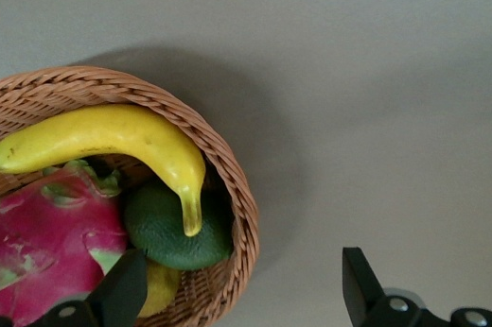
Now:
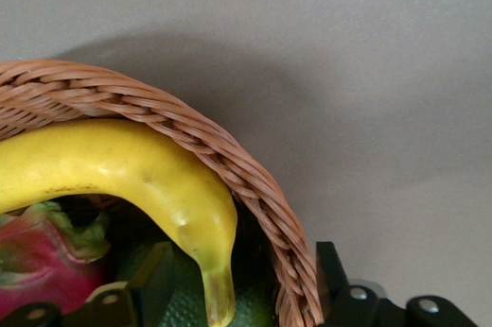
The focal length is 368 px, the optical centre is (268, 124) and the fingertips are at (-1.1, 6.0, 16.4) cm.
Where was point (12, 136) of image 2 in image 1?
[56, 114]
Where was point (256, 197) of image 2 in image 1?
[215, 154]
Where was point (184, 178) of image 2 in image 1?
[171, 142]
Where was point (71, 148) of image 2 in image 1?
[99, 123]
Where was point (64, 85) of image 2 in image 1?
[98, 82]
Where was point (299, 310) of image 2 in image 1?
[243, 229]
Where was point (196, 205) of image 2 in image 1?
[178, 159]
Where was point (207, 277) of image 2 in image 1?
[184, 203]
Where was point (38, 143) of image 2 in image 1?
[76, 119]
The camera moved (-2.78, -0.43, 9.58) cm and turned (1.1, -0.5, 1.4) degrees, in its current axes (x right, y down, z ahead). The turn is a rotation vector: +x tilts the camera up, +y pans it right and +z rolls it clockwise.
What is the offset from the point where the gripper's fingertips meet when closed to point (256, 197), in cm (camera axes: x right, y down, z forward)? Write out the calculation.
Same point in image 1: (215, 154)
Lens distortion: small
With the camera's turn undone = (215, 154) rotated by (-1.1, 0.5, -1.4) degrees = (219, 162)
Shift in x = 219 - 256 = -37 px
Pixels from centre = 219 - 268 = -49 px
Depth = (focal length * move right - pixels from centre * move ahead) / shift = (368 * (-2.78) - (-49) * 9.58) / (-37) = (-1023.04 - (-469.42)) / (-37) = -553.62 / (-37) = 15.0 cm
Right of the camera = (x - centre x) * depth / focal length = (256 - 268) * 15.0 / 368 = -0.5 cm
Down from the camera = (y - centre y) * depth / focal length = (197 - 124) * 15.0 / 368 = 3.0 cm
From the fingertips = (right, down, depth) - fingertips = (-0.5, 3.0, 15.0) - (-1.1, 6.0, 16.4) = (0.6, -3.0, -1.4) cm
Between the fingers? no
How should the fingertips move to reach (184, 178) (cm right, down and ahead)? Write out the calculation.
Same point in image 1: (171, 142)
Lens distortion: small
With the camera's turn undone = (171, 142) rotated by (-1.1, 0.5, -1.4) degrees = (175, 151)
Shift in y = 151 - 178 = -27 px
Pixels from centre = 151 - 124 = 27 px
Depth = (focal length * move down - pixels from centre * move ahead) / shift = (368 * (-0.43) - 27 * 9.58) / (-27) = (-158.24 - 258.66) / (-27) = -416.9 / (-27) = 15.4 cm
Right of the camera = (x - centre x) * depth / focal length = (184 - 268) * 15.4 / 368 = -3.5 cm
Down from the camera = (y - centre y) * depth / focal length = (178 - 124) * 15.4 / 368 = 2.3 cm
From the fingertips = (right, down, depth) - fingertips = (-3.5, 2.3, 15.4) - (-1.1, 6.0, 16.4) = (-2.4, -3.7, -1.0) cm
Between the fingers? no
